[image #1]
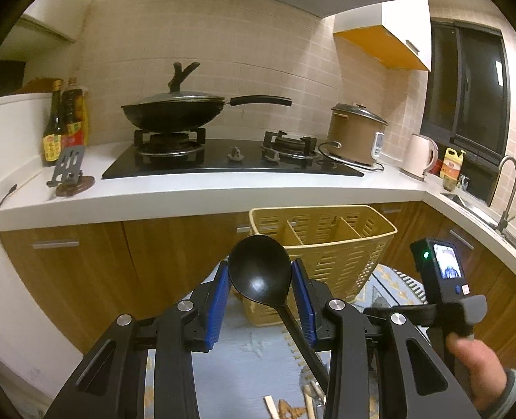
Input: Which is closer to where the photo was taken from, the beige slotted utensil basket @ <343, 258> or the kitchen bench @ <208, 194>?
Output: The beige slotted utensil basket is closest.
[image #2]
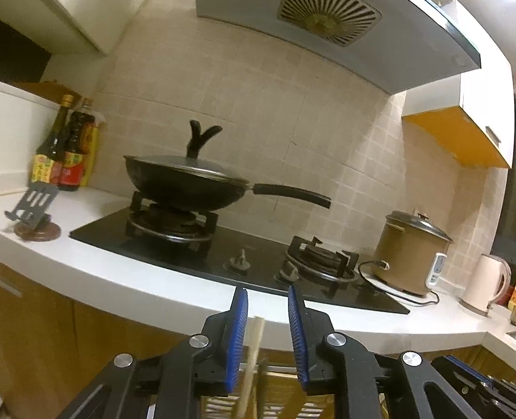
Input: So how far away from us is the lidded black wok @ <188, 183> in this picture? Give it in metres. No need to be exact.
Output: Estimated at 0.47 m.
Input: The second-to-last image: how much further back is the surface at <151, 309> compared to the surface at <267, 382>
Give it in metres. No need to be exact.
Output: By about 0.27 m.
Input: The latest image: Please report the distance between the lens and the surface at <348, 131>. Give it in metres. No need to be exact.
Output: Roughly 0.91 m.
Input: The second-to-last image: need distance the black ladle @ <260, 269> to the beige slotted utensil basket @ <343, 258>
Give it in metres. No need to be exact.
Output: The distance is about 0.13 m.
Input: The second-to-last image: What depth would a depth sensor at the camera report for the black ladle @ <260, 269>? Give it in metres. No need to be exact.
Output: Its depth is about 0.12 m.
